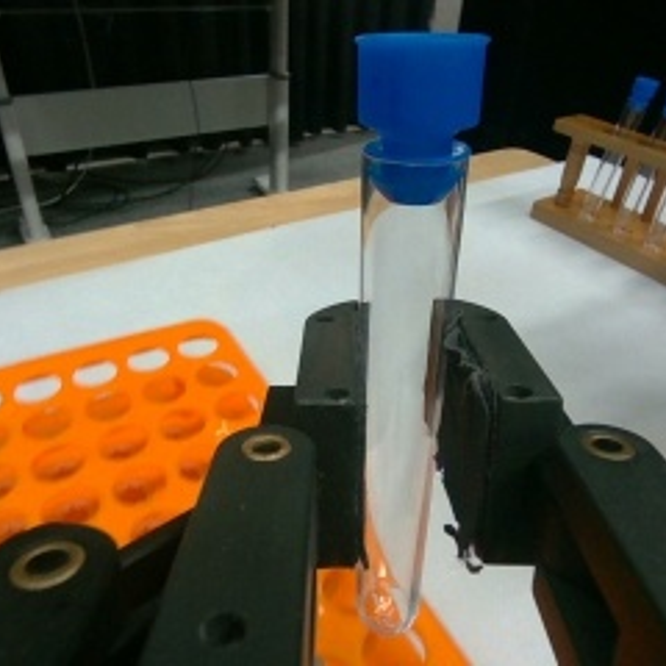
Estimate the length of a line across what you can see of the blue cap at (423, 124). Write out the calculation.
Actual span ≈ 1.7 cm
Edges: (423, 34), (423, 203)
Span in pixels = 203 - 34 = 169 px
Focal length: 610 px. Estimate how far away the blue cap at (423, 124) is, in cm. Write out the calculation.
Distance = focal length * actual span / span in pixels = 610 * 1.7 / 169 = 6.1 cm
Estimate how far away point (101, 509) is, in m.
0.197
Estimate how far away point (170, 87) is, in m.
1.653
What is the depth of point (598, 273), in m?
0.454
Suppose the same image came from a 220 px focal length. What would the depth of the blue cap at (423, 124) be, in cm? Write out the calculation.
Distance = focal length * actual span / span in pixels = 220 * 1.7 / 169 = 2.2 cm
